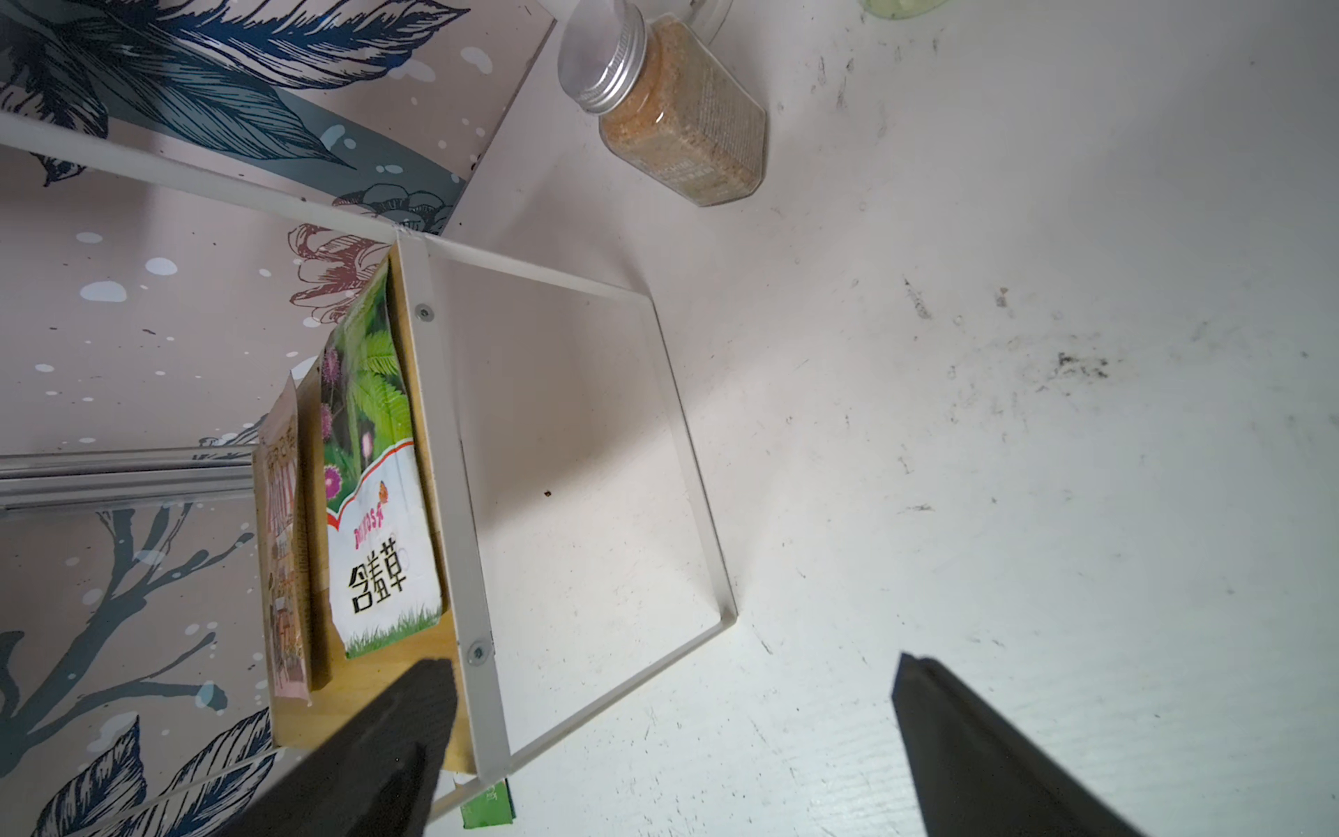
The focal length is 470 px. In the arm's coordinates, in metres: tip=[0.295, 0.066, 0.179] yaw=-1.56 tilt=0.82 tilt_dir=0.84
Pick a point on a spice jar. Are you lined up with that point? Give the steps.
Spice jar: pixel (681, 120)
Going straight down, the gripper lands at: (894, 543)
Gap right in the picture ≈ -0.067 m
Gap up in the picture ≈ 0.183 m
Picture right, in the arm's axes = (cos(yaw), sin(yaw)) = (cos(-1.56), sin(-1.56)) = (0.011, -1.000)
Picture up, in the arm's axes = (-sin(yaw), cos(yaw)) = (1.000, 0.011)
Move = gap right * picture right + gap up * picture up = -0.067 * (0.011, -1.000) + 0.183 * (1.000, 0.011) = (0.182, 0.069) m
New position = tip + move = (0.295, 0.066) + (0.182, 0.069) = (0.477, 0.135) m
Distance to move = sqrt(0.182^2 + 0.069^2) = 0.195 m
Lined up (within 0.02 m)? 0.195 >= 0.02, so no
